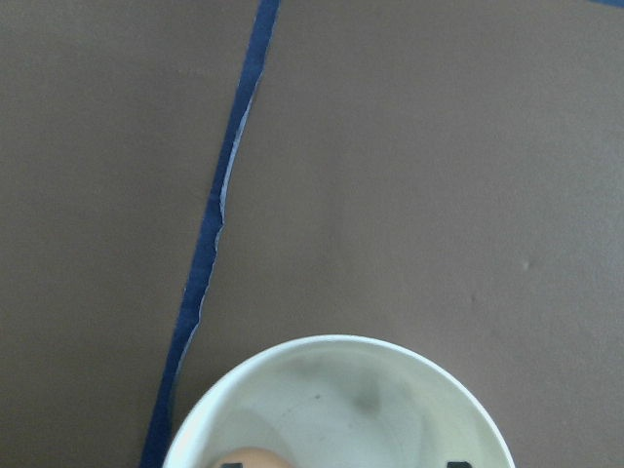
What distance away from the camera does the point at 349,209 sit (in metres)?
0.21

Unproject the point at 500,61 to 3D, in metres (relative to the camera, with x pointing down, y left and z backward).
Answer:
(-0.082, -0.089, -0.214)

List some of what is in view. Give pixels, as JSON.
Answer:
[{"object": "egg", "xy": [256, 456]}]

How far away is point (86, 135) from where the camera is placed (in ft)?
0.69

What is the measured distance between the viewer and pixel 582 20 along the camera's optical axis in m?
0.21

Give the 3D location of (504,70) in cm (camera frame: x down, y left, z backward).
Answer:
(-7.8, -9.0, -21.3)

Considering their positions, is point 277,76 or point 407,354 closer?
point 407,354

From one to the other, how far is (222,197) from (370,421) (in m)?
0.12

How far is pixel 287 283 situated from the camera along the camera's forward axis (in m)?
0.20

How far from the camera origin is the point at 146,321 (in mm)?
202

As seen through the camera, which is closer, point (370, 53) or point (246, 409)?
point (246, 409)

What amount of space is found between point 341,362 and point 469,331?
59mm

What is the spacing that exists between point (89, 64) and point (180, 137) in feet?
0.19

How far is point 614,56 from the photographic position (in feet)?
0.70

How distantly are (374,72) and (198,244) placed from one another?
11.5 cm

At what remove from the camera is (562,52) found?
8.42 inches

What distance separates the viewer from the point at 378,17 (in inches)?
8.51

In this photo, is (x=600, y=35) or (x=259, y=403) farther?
(x=600, y=35)
